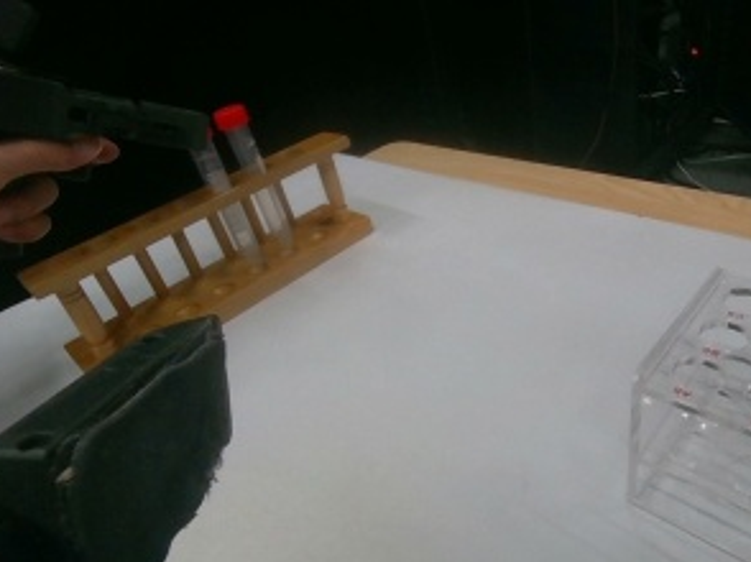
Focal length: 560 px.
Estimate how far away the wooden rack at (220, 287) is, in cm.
40.9
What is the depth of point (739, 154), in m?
1.858
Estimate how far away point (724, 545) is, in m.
0.211
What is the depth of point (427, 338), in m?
0.348
